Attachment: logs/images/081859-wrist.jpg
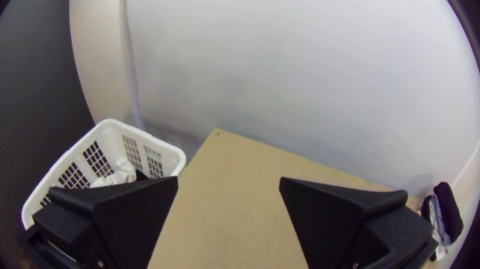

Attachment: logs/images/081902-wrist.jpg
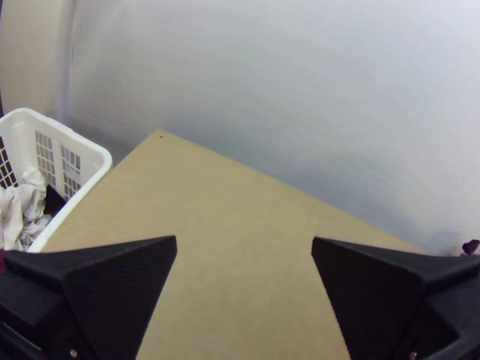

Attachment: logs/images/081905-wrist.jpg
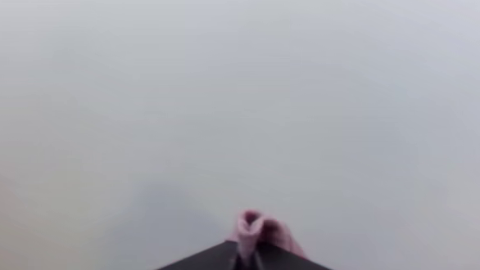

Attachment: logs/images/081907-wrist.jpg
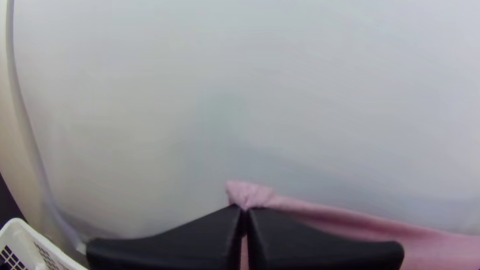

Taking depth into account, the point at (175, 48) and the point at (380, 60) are 297 mm apart.
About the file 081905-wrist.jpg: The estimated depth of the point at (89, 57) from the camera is 302 mm.
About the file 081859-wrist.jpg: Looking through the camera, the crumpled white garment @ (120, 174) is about 553 mm away.
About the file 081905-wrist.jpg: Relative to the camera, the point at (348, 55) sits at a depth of 299 mm.
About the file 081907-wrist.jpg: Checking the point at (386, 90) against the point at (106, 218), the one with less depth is the point at (386, 90).
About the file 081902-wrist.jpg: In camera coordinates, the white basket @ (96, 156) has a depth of 411 mm.
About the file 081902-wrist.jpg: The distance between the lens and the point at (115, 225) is 305 mm.
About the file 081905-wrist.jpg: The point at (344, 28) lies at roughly 293 mm from the camera.
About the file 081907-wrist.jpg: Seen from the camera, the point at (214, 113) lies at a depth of 350 mm.
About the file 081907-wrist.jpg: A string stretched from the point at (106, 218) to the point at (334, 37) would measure 700 mm.
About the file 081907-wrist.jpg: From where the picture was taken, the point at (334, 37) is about 266 mm away.
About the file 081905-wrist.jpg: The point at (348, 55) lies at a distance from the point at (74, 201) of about 393 mm.
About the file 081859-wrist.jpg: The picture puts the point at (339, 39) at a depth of 325 mm.
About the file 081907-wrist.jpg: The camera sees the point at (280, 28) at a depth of 276 mm.
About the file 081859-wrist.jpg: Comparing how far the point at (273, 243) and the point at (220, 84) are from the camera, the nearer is the point at (273, 243).
